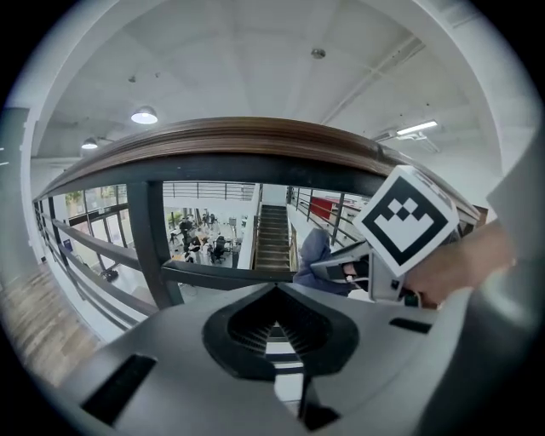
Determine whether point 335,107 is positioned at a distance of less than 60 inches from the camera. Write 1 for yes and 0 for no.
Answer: 0
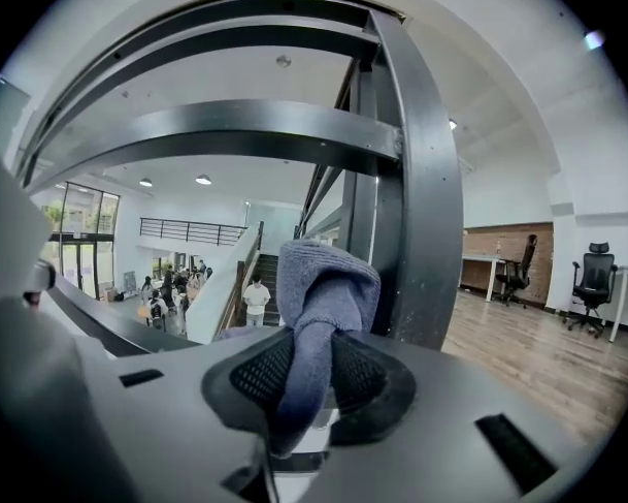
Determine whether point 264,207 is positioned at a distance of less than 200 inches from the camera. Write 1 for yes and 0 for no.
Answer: 0
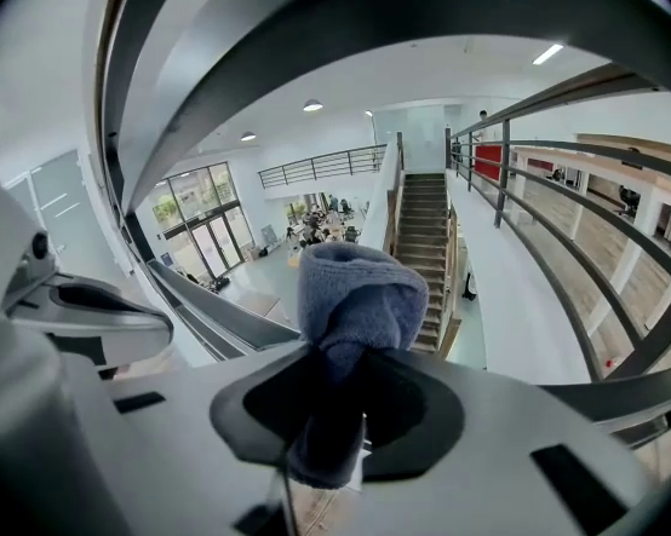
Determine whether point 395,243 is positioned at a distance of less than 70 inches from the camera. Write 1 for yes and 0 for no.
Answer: 0
